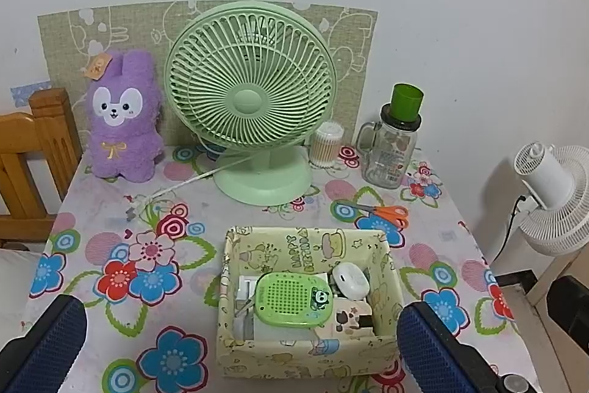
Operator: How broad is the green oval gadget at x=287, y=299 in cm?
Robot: 9.2
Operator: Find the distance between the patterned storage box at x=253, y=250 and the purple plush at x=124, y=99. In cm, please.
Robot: 33.1
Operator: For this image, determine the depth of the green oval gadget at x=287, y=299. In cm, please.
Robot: 42.2
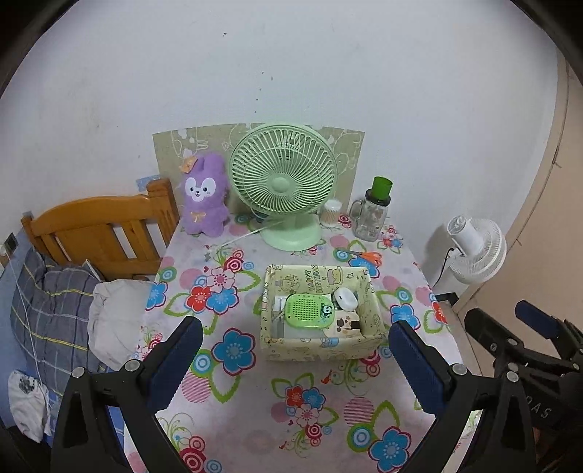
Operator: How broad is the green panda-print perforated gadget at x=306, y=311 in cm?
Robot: 9.3
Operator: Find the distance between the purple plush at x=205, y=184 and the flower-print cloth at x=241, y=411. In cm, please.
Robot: 52.6
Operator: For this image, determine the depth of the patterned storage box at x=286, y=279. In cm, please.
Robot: 43.4
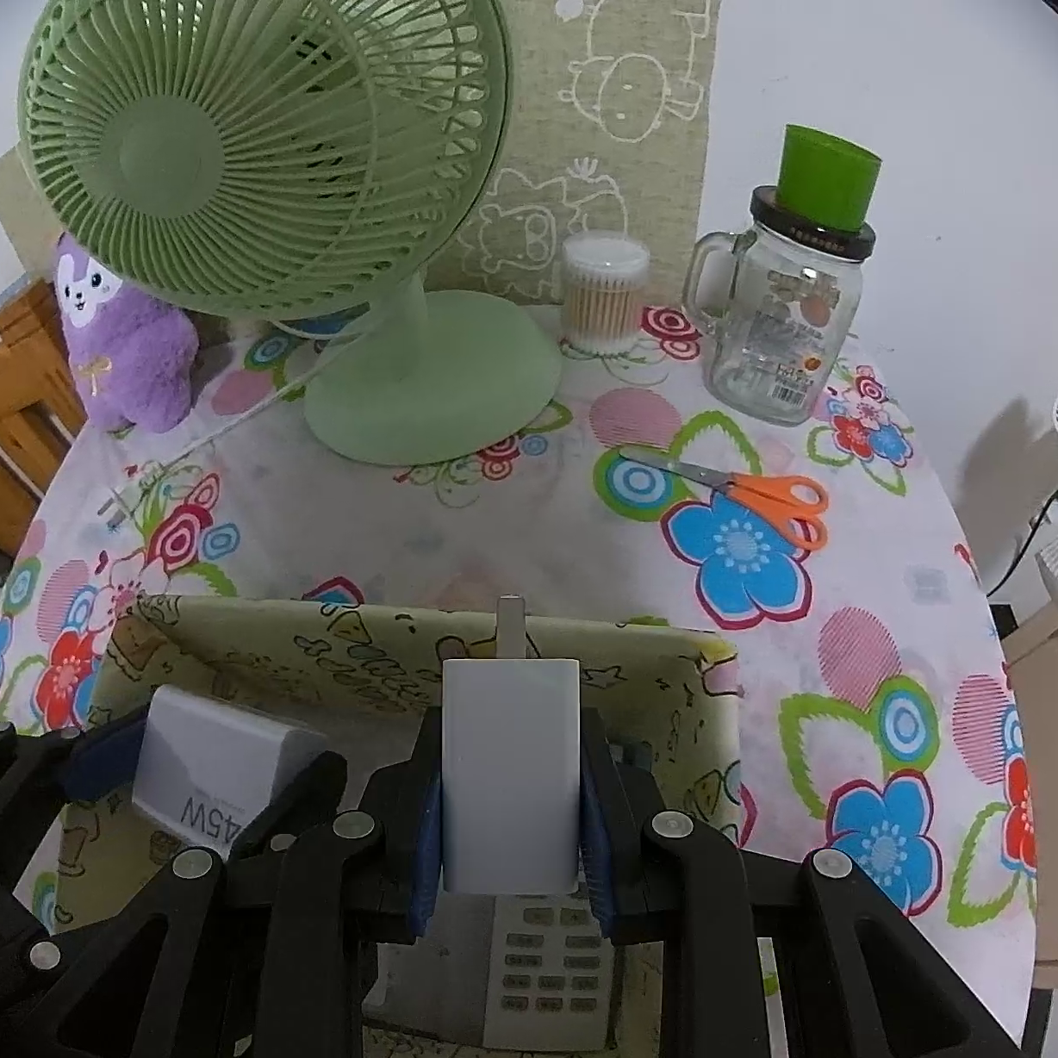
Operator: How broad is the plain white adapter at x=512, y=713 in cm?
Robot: 2.5
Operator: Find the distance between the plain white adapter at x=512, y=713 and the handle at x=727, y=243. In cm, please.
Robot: 29.5
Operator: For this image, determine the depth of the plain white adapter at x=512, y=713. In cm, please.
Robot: 9.7
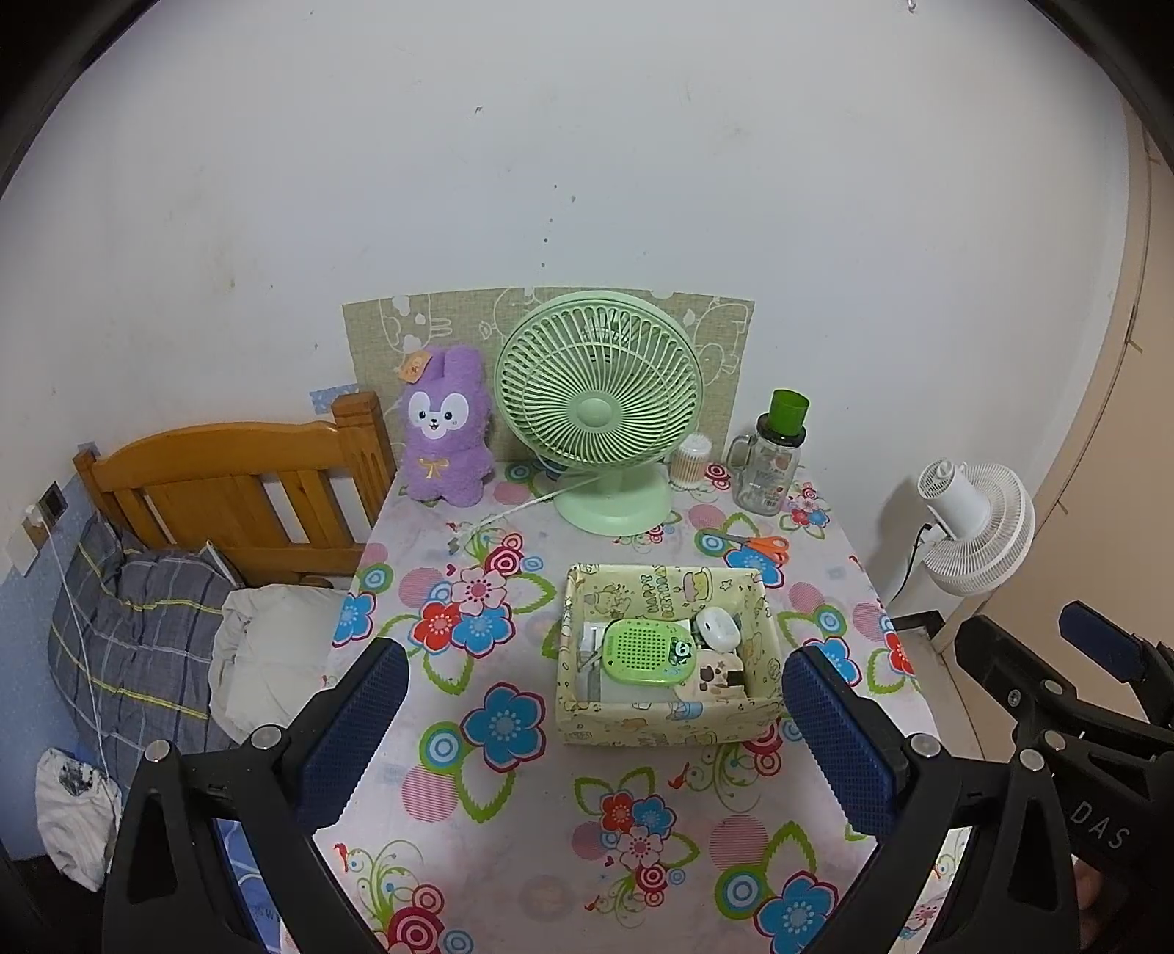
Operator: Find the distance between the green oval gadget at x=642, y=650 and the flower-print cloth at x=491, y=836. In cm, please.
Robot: 23.3
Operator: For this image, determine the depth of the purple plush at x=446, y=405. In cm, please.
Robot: 58.2
